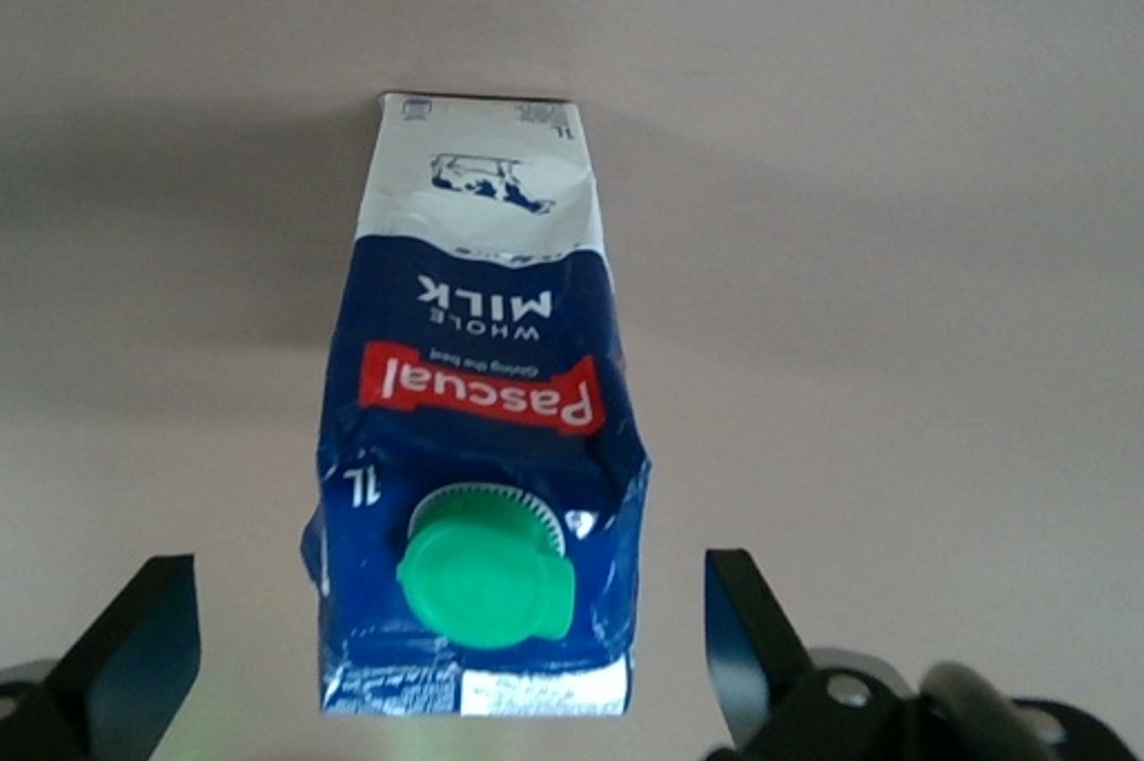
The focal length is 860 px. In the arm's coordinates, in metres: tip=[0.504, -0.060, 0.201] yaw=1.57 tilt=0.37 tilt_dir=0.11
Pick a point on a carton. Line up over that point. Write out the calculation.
Carton: pixel (475, 428)
Where the gripper would land: (451, 566)
Error right in the picture ≈ 0.005 m
Error up in the picture ≈ 0.014 m
Picture right, in the arm's axes = (cos(yaw), sin(yaw)) = (cos(1.57), sin(1.57)) = (0.001, 1.000)
Picture up, in the arm's axes = (-sin(yaw), cos(yaw)) = (-1.000, 0.001)
Move = error right × picture right + error up × picture up = 0.005 × (0.001, 1.000) + 0.014 × (-1.000, 0.001) = (-0.014, 0.005) m
New position = tip + move = (0.504, -0.060) + (-0.014, 0.005) = (0.490, -0.055) m
Distance to move = √((-0.014)² + 0.005²) = 0.015 m
Lined up before the move (within 0.02 m)? 0.015 < 0.02, so yes
